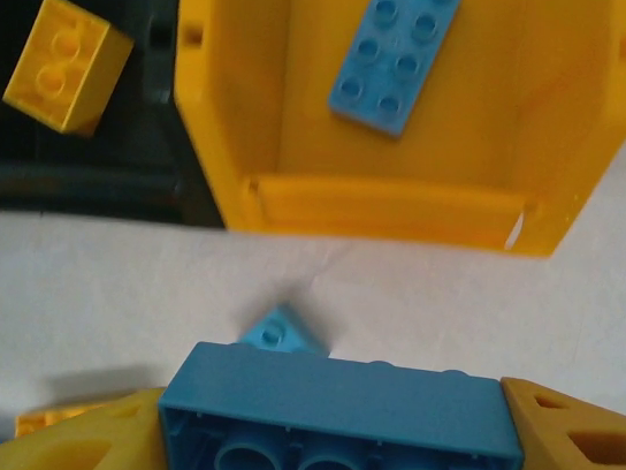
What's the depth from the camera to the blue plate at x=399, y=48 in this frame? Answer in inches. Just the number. 6.8
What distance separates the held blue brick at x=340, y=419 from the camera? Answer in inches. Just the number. 2.8
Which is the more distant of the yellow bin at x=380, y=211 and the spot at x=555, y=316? spot at x=555, y=316
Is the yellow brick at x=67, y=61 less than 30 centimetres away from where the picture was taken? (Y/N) Y
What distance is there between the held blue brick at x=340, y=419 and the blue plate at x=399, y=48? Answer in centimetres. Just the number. 14.6
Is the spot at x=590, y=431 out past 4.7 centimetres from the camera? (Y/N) Y
